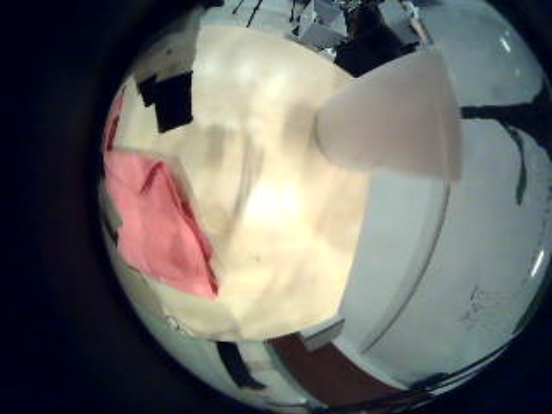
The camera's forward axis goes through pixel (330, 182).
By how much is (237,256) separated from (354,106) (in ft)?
0.940

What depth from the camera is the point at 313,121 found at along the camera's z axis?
0.221m

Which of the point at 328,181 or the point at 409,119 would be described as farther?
the point at 328,181

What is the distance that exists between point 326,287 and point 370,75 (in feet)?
1.527

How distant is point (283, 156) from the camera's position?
20.0cm

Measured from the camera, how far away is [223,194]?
0.498ft

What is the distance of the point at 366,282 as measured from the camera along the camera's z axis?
30.00 inches

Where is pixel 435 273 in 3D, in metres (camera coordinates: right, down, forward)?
(0.545, 0.477, 0.460)

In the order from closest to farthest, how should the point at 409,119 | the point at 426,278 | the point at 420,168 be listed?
1. the point at 409,119
2. the point at 420,168
3. the point at 426,278

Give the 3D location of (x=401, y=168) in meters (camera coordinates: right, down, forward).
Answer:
(0.080, -0.016, 0.138)

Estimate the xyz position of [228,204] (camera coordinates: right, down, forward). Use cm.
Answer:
(-15.2, 3.3, 15.8)

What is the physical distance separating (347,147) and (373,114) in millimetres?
59

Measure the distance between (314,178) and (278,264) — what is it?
0.603 ft

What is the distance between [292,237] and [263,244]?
0.055 meters

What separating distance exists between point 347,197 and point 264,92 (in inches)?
10.34

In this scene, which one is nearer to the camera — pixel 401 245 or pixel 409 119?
pixel 409 119

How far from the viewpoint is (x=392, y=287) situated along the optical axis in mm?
626

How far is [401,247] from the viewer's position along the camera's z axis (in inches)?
25.05

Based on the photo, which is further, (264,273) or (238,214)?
(264,273)

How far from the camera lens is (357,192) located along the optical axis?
31.4 centimetres

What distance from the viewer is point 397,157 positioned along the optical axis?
0.422 ft

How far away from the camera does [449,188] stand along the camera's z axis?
483 mm

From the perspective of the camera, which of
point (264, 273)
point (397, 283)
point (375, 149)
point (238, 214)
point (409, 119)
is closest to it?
point (409, 119)
